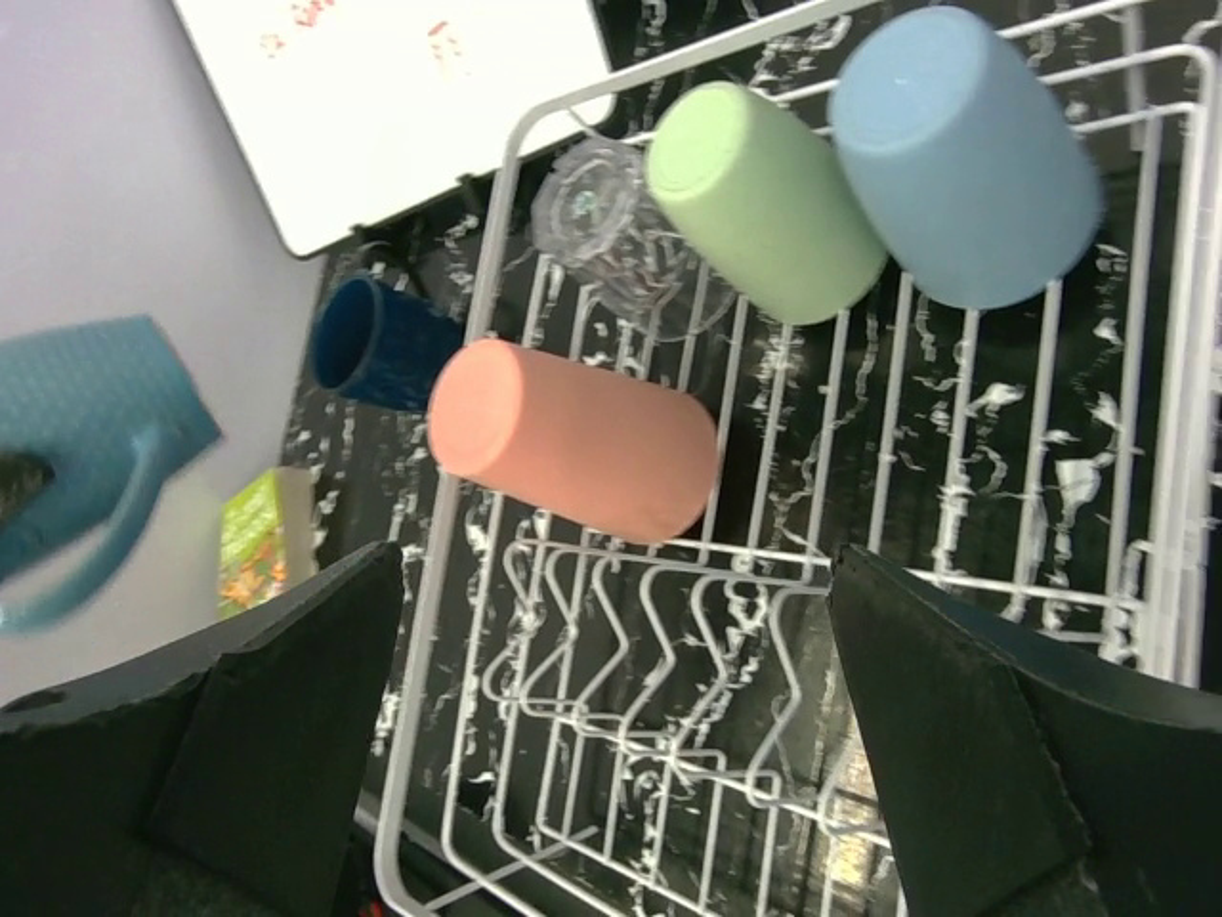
Q: Compute the position of the teal mug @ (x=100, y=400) relative to the camera in inches. Axis convention: x right, y down, z forward.
A: (-7.2, -0.9, 10.2)
Q: What is the camera-relative position of the salmon-pink tumbler, in inches, with the axes x right, y down, z forward?
A: (-0.2, -0.3, 13.1)
